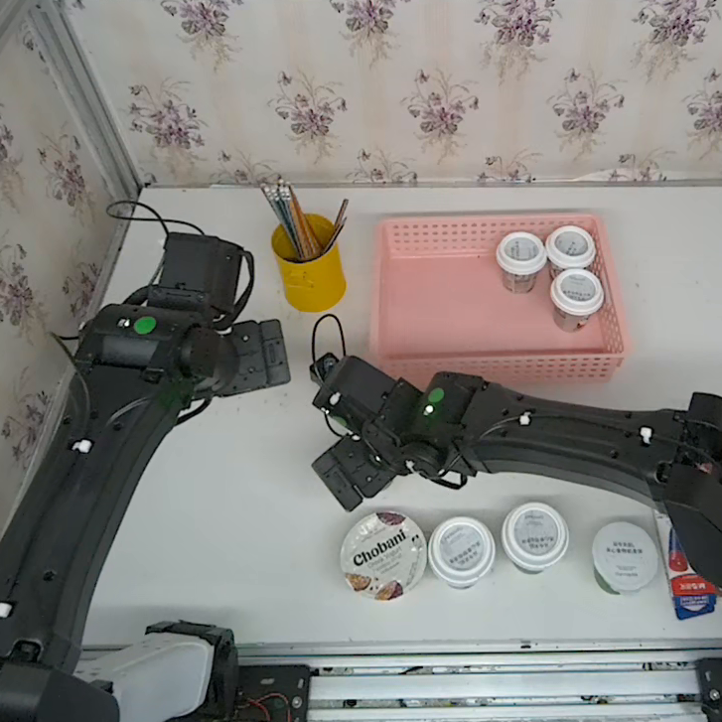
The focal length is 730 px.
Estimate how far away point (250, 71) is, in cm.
110.4
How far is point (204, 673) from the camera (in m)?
0.628
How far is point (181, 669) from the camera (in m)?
0.599
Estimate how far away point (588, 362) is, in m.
0.947
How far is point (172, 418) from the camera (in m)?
0.516
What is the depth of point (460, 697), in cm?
76.2
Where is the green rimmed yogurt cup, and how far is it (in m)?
(623, 557), 0.789 m
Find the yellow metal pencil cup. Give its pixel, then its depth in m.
(317, 281), 1.002 m
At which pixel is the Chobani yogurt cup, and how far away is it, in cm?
(383, 554), 79.9 cm
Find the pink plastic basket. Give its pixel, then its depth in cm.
(441, 304), 110.3 cm
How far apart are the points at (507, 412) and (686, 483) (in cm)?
15.5
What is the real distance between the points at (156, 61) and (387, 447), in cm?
71.8
